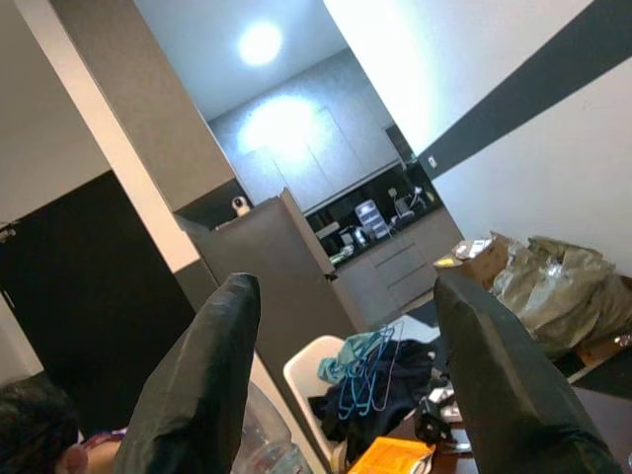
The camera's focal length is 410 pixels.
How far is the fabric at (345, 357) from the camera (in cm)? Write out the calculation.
Actual size ≈ 20.9 cm
Opposite edges: (322, 379), (371, 333)
Apparent size = √((371 - 322)² + (379 - 333)²) = 67 px
Depth = focal length × actual size / apparent size = 410 × 20.9 / 67 = 127.9 cm
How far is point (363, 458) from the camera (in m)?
0.61
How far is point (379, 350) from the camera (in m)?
1.21
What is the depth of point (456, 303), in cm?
8.9
